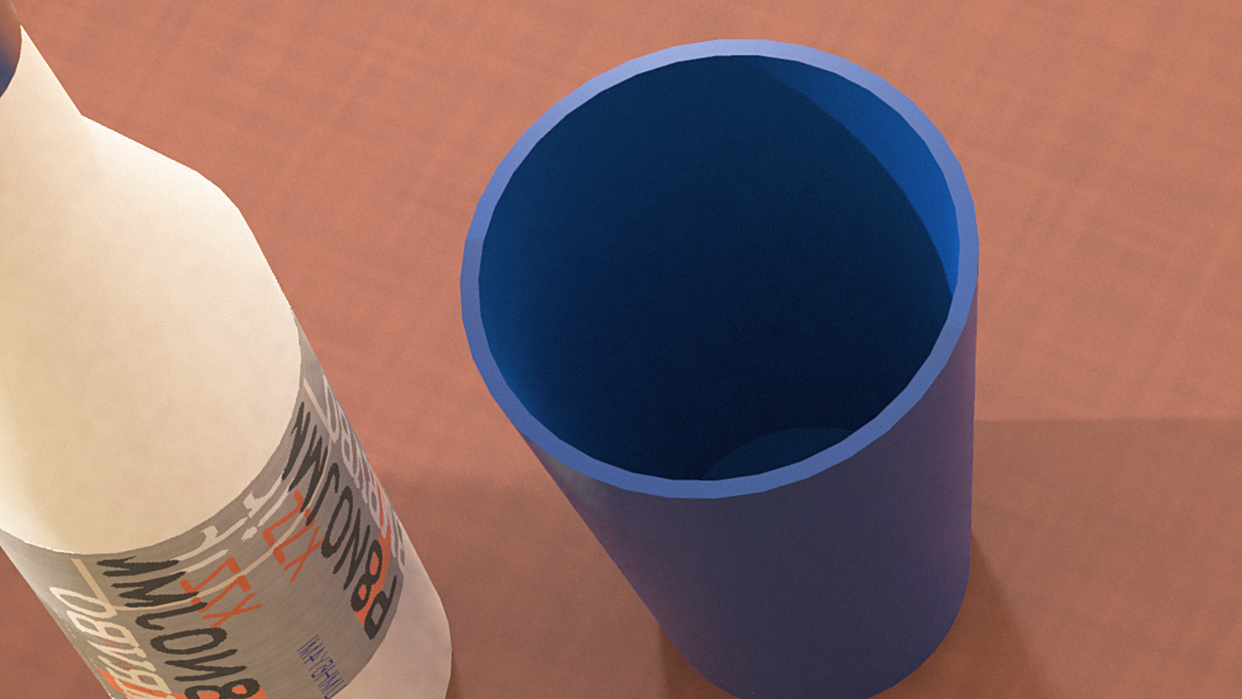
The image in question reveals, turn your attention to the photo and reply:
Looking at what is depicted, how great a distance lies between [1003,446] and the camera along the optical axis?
739mm

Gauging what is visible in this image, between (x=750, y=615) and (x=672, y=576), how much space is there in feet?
0.06

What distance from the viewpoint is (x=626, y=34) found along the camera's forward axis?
2.612 feet

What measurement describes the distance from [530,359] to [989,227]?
0.13 m

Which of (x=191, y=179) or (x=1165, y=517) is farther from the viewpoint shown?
(x=1165, y=517)

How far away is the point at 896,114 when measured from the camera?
644 mm

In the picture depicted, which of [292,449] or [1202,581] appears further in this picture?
[1202,581]

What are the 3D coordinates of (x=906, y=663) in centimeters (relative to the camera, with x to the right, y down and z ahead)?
(5.1, 5.6, 71.5)

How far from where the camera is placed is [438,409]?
30.07 inches

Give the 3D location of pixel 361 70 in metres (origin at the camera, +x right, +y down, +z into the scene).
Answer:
(-0.052, -0.056, 0.803)

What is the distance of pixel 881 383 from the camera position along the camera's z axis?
722 millimetres

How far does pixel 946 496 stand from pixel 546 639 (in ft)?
0.33

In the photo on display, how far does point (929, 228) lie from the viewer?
66.0cm

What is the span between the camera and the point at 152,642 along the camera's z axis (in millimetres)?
660

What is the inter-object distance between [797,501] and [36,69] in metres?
0.14

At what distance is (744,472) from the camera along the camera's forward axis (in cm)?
74.2
